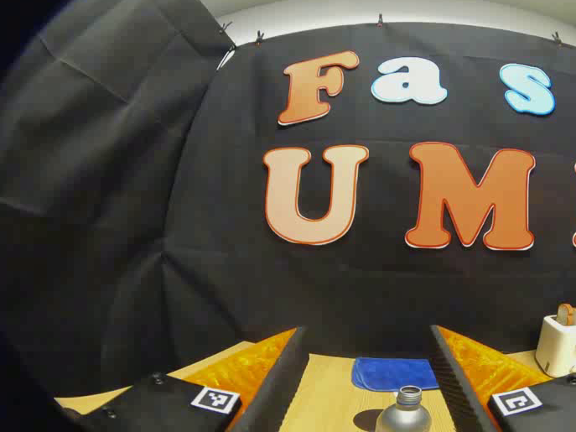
Compute the depth of point [175, 365] in camera coordinates. Answer: 66.2 centimeters
Which one's further back, point [485, 197] or point [425, 382]? Answer: Point [485, 197]
please estimate depth for point [341, 34] Answer: 87.2 centimeters
What's the camera depth reading for point [571, 102]? Answer: 40.3 centimeters
Give me the depth of point [444, 154]. Answer: 56.2 centimeters
Work out how far point [345, 341] is from the camera's viewpoint. Answer: 60.5 centimeters
